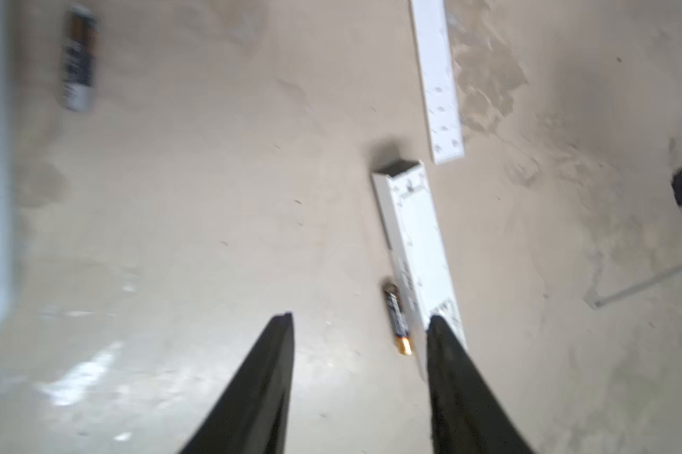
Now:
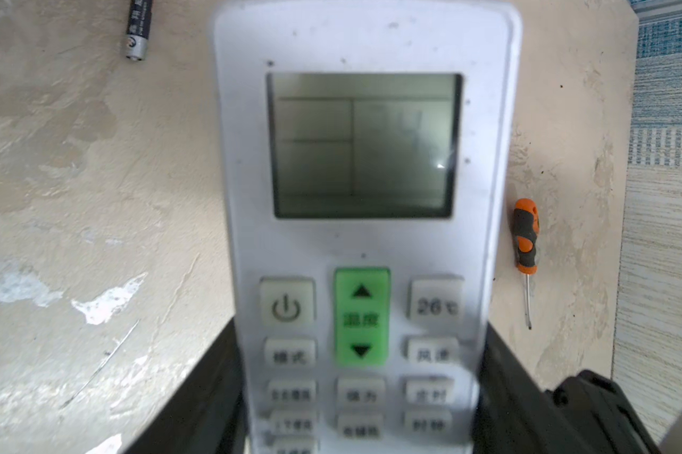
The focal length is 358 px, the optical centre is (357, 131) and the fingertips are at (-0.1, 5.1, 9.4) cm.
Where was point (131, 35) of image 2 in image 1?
[68, 85]
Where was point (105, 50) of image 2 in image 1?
[42, 104]
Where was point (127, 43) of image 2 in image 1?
[65, 94]
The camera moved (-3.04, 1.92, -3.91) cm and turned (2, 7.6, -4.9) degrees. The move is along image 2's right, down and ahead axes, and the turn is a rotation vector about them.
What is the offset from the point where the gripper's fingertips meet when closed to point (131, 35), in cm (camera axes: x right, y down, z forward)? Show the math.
In image 1: (68, 85)
Lens distortion: small
Corrected for the turn = (68, 85) rotated by (-2, -7.6, 4.9) degrees = (-13, 63)
Shift in x = -13 - 131 = -144 px
Pixels from centre = -13 - 357 = -370 px
Depth = (focal length * move right - pixels from centre * move ahead) / shift = (358 * (-3.04) - (-370) * (-3.91)) / (-144) = (-1088.32 - 1446.7) / (-144) = -2535.02 / (-144) = 17.6 cm
Right of the camera: about -11.1 cm
Down from the camera: about -4.4 cm
Offset = (right, down, depth) - fingertips = (-11.1, -4.4, 17.6) - (-0.1, 5.1, 9.4) = (-11.0, -9.5, 8.2) cm
Would the fingertips close on that exact spot? no
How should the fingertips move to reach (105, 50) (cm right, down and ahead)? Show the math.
In image 1: (42, 104)
Lens distortion: small
Corrected for the turn = (42, 104) rotated by (-2, -7.6, 4.9) degrees = (-49, 81)
Shift in x = -49 - 105 = -154 px
Pixels from centre = -49 - 357 = -406 px
Depth = (focal length * move right - pixels from centre * move ahead) / shift = (358 * (-3.04) - (-406) * (-3.91)) / (-154) = (-1088.32 - 1587.46) / (-154) = -2675.78 / (-154) = 17.4 cm
Right of the camera: about -12.3 cm
Down from the camera: about -3.7 cm
Offset = (right, down, depth) - fingertips = (-12.3, -3.7, 17.4) - (-0.1, 5.1, 9.4) = (-12.2, -8.8, 8.0) cm
Would the fingertips close on that exact spot? no
